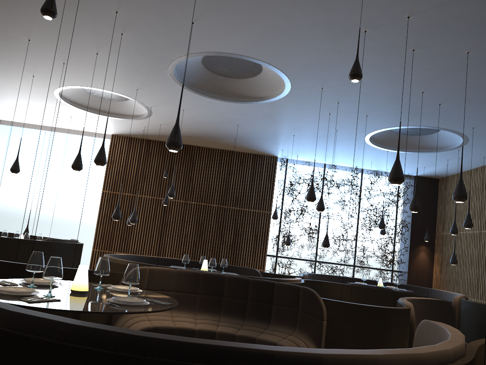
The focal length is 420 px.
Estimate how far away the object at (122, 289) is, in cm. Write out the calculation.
Endpoints: (106, 287), (142, 290)
Actual size ≈ 33.7 cm
Size in pixels = √((142 − 106)² + (290 − 287)²) = 36 px
Distance = focal length × actual size ÷ size in pixels = 420 × 33.7 ÷ 36 = 393.2 cm
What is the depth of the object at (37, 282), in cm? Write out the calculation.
Endpoints: (20, 282), (58, 282)
Actual size ≈ 34.3 cm
Size in pixels = 58 − 20 = 38 px
Distance = focal length × actual size ÷ size in pixels = 420 × 34.3 ÷ 38 = 379.1 cm
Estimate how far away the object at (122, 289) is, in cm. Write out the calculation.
Endpoints: (107, 287), (141, 289)
Actual size ≈ 32.6 cm
Size in pixels = √((141 − 107)² + (289 − 287)²) = 34 px
Distance = focal length × actual size ÷ size in pixels = 420 × 32.6 ÷ 34 = 402.7 cm
